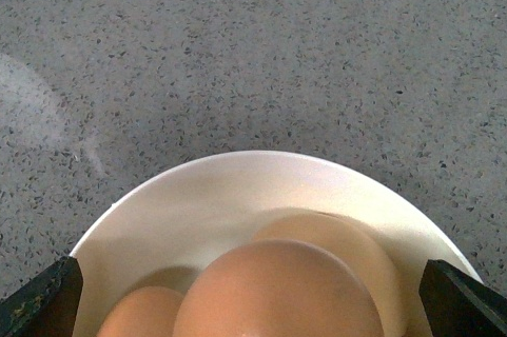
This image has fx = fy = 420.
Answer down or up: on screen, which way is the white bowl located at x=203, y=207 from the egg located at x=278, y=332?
up
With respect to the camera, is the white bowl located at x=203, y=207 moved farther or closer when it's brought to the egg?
closer
